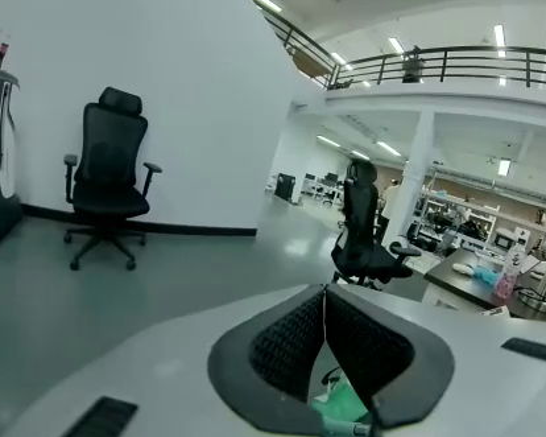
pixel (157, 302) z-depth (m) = 1.17
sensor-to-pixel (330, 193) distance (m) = 5.88
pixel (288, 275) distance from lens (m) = 1.89
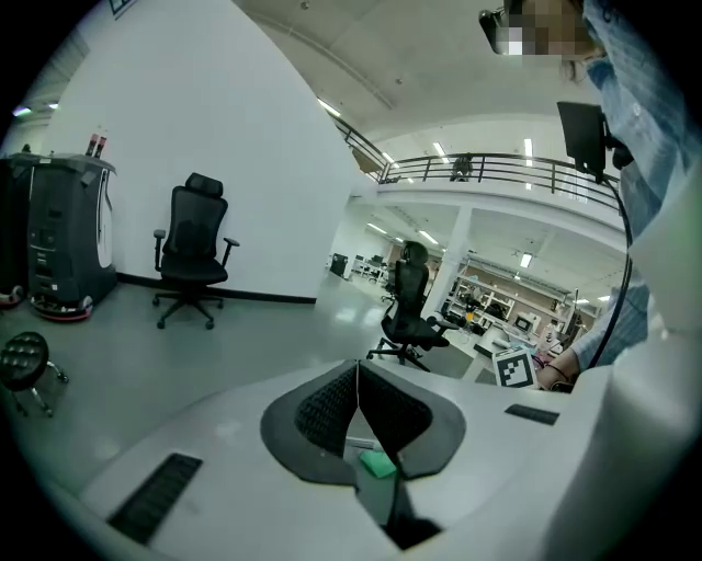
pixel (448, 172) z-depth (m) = 3.11
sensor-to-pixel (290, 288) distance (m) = 2.08
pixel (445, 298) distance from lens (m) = 2.80
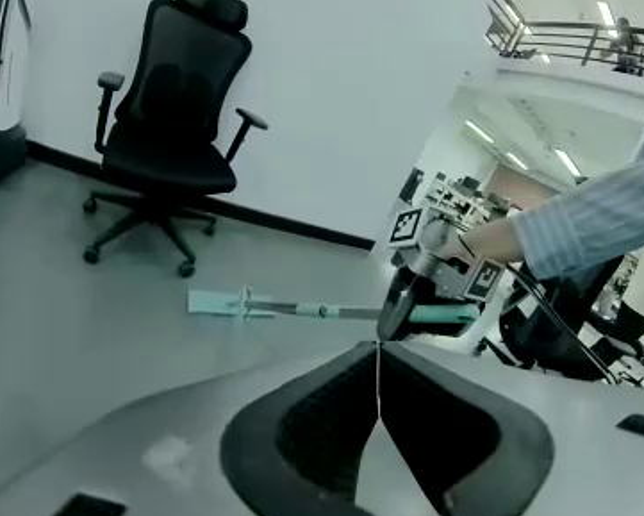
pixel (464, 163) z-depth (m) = 4.99
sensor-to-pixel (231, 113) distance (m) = 1.33
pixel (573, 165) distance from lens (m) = 3.44
